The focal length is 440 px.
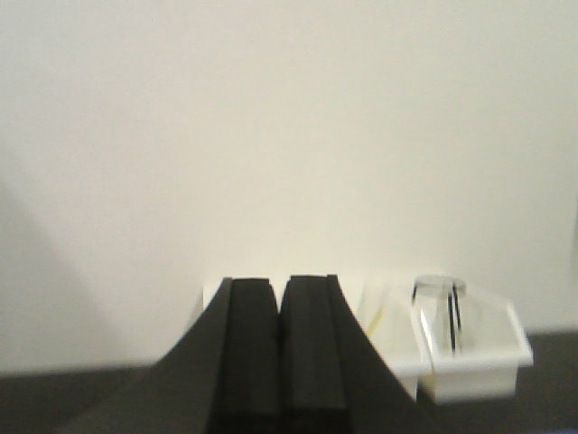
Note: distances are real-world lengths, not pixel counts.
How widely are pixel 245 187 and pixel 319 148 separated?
0.512ft

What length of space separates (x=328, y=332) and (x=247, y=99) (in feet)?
2.43

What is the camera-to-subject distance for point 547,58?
89.9 cm

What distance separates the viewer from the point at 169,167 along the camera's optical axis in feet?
2.57

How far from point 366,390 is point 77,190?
77.2cm

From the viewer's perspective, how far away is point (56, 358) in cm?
76.3

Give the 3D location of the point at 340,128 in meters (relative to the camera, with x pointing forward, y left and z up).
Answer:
(0.833, -0.117, 0.131)

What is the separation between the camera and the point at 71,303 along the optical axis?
76.5 centimetres

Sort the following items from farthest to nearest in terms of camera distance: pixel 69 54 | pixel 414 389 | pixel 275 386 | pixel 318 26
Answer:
pixel 318 26, pixel 69 54, pixel 414 389, pixel 275 386

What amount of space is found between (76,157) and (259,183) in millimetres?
314

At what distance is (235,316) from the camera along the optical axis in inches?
3.80

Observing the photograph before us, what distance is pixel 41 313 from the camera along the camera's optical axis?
2.482ft

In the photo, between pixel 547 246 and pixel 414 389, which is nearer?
pixel 414 389

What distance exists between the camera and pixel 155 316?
2.595ft

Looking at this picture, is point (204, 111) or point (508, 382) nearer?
point (508, 382)

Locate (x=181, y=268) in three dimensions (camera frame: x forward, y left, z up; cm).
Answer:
(79.5, 17.3, -12.4)

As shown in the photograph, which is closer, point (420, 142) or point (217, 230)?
point (217, 230)

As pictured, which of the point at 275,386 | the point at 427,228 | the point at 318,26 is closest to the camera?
the point at 275,386

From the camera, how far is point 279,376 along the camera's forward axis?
8.1cm

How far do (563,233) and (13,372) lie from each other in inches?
42.17

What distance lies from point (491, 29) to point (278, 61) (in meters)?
0.43

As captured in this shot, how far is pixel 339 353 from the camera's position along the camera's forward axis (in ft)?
0.28

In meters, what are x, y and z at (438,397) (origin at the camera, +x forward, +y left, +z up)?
(0.648, -0.231, -0.287)
